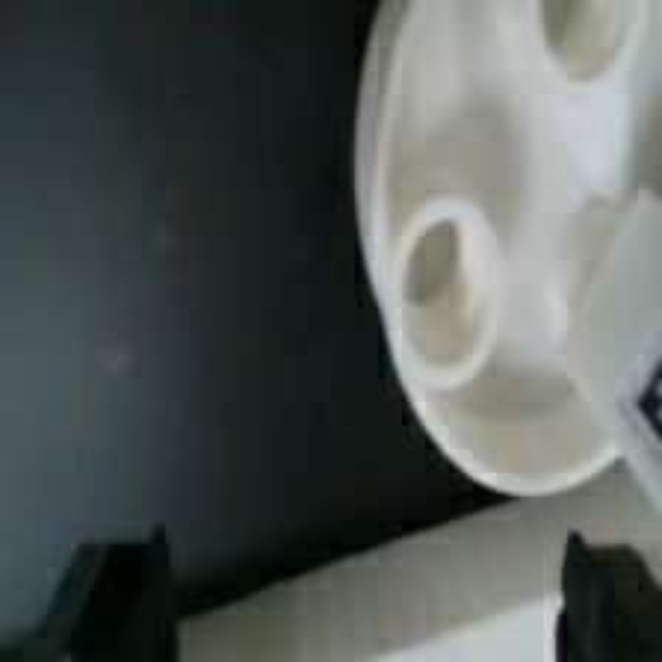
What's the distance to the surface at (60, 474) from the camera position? The surface at (60, 474) is at a depth of 16.8 cm.
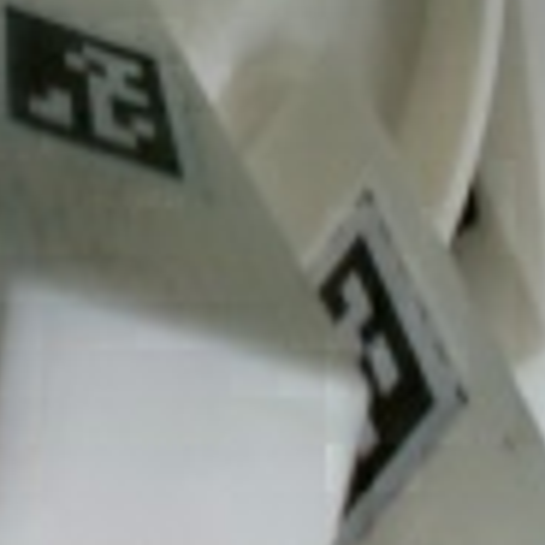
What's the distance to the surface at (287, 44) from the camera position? The surface at (287, 44) is at a depth of 17.1 cm.
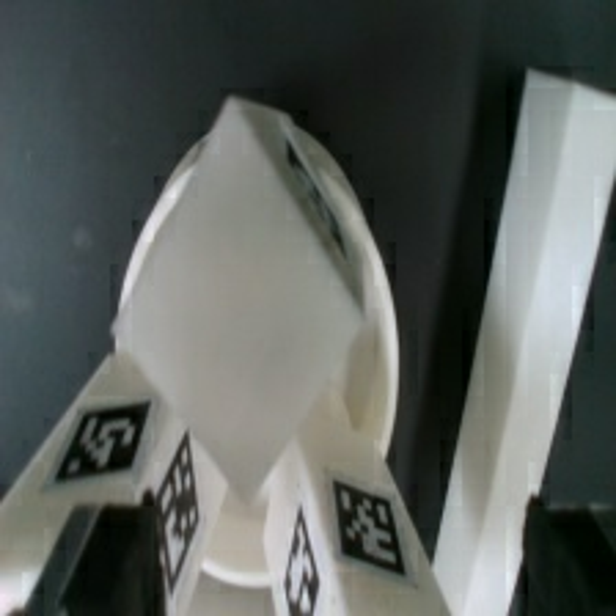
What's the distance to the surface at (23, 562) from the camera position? The surface at (23, 562) is at a depth of 9.6 cm.
